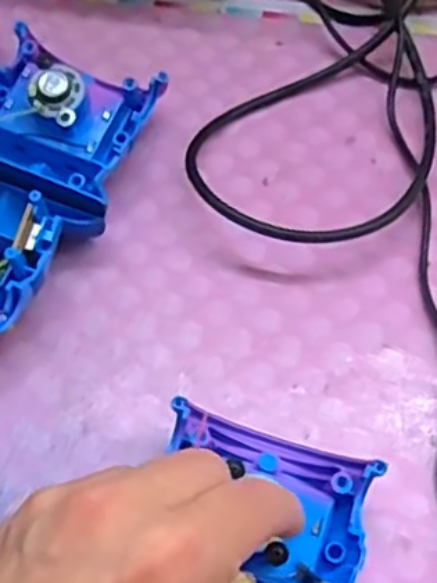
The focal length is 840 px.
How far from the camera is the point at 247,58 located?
1.499ft

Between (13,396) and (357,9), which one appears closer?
(13,396)

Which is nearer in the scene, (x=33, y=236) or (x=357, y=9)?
(x=33, y=236)

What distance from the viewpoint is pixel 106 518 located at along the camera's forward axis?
0.209 m

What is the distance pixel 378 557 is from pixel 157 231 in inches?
6.99

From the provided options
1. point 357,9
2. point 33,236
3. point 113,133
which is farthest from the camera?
point 357,9

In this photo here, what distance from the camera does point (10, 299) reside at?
0.346 meters

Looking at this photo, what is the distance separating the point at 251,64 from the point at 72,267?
5.95 inches

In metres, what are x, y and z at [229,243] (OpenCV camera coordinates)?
(0.005, -0.022, 0.397)

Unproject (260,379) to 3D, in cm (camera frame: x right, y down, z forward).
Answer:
(1.8, 3.8, 36.4)

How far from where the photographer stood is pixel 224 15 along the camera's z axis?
0.472 m

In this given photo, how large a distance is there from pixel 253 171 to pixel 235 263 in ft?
0.178

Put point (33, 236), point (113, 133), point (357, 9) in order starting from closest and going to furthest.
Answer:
point (33, 236)
point (113, 133)
point (357, 9)

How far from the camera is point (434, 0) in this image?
1.580ft

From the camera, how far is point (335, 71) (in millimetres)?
446

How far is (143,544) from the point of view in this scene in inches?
8.03

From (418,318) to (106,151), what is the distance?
0.535ft

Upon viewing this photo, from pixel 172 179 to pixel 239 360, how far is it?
10.1 cm

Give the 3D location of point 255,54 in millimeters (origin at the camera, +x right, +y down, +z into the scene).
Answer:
(19, -125, 459)

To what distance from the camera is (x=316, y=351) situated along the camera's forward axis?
1.218ft

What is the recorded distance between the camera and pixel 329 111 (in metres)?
0.436

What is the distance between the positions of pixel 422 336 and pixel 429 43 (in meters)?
0.171
